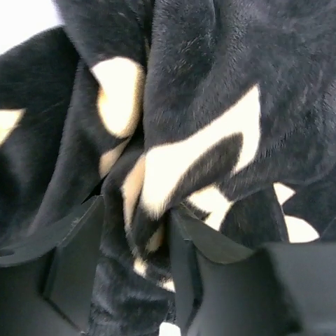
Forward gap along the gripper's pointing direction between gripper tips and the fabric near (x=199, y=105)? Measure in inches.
0.9 in ahead.
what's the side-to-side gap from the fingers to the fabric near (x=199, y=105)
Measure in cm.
It comes to 3.2 cm right.
